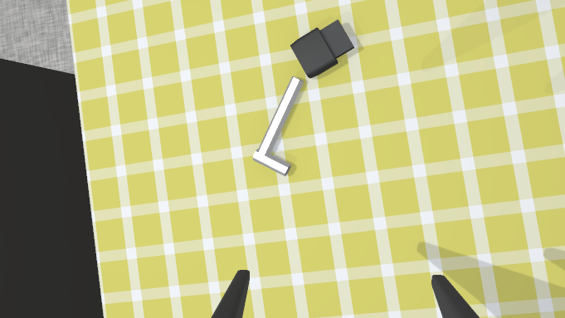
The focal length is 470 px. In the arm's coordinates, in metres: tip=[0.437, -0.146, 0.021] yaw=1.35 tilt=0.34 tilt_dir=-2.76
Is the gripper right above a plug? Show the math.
Plug: at (321, 48)
Going straight down, the gripper lands at: (363, 228)
Offset right in the image ≈ -0.029 m
Offset up in the image ≈ 0.114 m
Image right, in the arm's axes = (cos(yaw), sin(yaw)) = (cos(1.35), sin(1.35)) = (0.219, 0.976)
Image up, in the arm's axes = (-sin(yaw), cos(yaw)) = (-0.976, 0.219)
Move = offset right × image right + offset up × image up = -0.029 × (0.219, 0.976) + 0.114 × (-0.976, 0.219) = (-0.118, -0.003) m
New position = tip + move = (0.437, -0.146) + (-0.118, -0.003) = (0.319, -0.149) m
Distance to move = √((-0.118)² + (-0.003)²) = 0.118 m
Lined up (within 0.02 m)? 0.118 ≥ 0.02, so no
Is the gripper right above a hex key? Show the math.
Hex key: at (275, 129)
Going straight down, the gripper lands at: (363, 228)
Offset right in the image ≈ -0.058 m
Offset up in the image ≈ 0.062 m
Image right, in the arm's axes = (cos(yaw), sin(yaw)) = (cos(1.35), sin(1.35)) = (0.219, 0.976)
Image up, in the arm's axes = (-sin(yaw), cos(yaw)) = (-0.976, 0.219)
Move = offset right × image right + offset up × image up = -0.058 × (0.219, 0.976) + 0.062 × (-0.976, 0.219) = (-0.073, -0.043) m
New position = tip + move = (0.437, -0.146) + (-0.073, -0.043) = (0.364, -0.189) m
Distance to move = √((-0.073)² + (-0.043)²) = 0.085 m
Lined up (within 0.02 m)? 0.085 ≥ 0.02, so no
